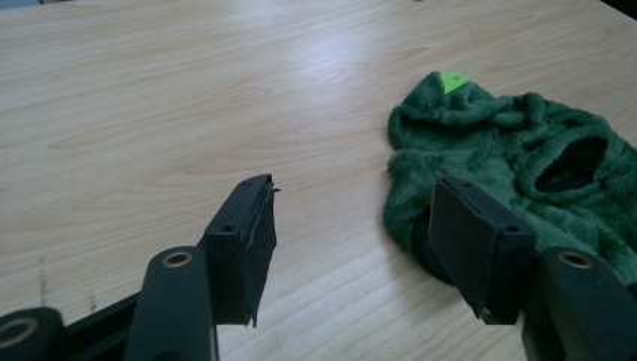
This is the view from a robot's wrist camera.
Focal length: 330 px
Estimate depth: the spot at (x=528, y=106).
Options: 2.4 inches | 9.6 inches | 4.8 inches | 19.2 inches
9.6 inches

the depth at the spot at (x=295, y=68)?
Options: 11.3 inches | 5.9 inches | 21.5 inches
11.3 inches

Is it more than 36 inches from the camera to the spot at (x=607, y=21)?
Options: Yes | No
No

What depth would a depth sensor at the camera report for the spot at (x=310, y=263)?
Options: 7.4 inches | 13.7 inches | 25.3 inches | 4.0 inches
7.4 inches

